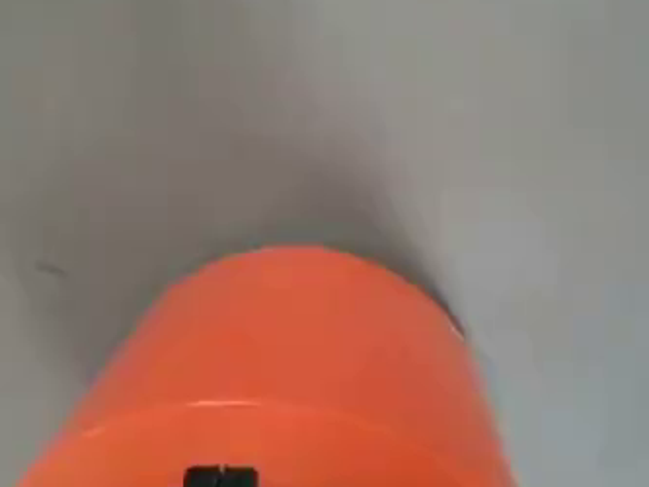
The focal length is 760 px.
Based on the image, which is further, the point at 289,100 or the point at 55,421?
the point at 55,421

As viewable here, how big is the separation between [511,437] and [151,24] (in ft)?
0.844

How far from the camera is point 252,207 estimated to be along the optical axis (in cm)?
35.0

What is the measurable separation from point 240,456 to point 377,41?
22.0 centimetres

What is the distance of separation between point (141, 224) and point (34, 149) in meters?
0.062

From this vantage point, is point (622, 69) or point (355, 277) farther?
point (622, 69)

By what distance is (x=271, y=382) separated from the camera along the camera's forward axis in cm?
19.5

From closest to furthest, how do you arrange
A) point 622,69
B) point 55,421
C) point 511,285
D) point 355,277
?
point 355,277 < point 622,69 < point 511,285 < point 55,421

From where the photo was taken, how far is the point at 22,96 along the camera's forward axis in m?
0.342

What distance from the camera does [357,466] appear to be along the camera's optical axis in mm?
166

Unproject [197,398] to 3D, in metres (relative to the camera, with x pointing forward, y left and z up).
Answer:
(0.184, 0.032, -0.038)

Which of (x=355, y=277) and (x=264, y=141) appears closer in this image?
(x=355, y=277)

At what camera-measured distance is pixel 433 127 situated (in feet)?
1.117

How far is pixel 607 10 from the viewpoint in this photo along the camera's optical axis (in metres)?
0.328

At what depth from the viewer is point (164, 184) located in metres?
0.349

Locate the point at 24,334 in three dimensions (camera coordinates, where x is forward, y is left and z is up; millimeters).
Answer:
(368, 151, -46)

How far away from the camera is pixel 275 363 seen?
0.686 feet

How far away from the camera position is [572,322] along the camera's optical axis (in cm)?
35.8

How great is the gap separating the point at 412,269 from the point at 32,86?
195 millimetres

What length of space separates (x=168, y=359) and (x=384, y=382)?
0.212ft

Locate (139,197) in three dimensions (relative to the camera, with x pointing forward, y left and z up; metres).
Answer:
(0.351, 0.087, 0.021)

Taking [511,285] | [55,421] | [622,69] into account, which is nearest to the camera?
[622,69]

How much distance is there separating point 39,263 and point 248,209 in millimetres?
107
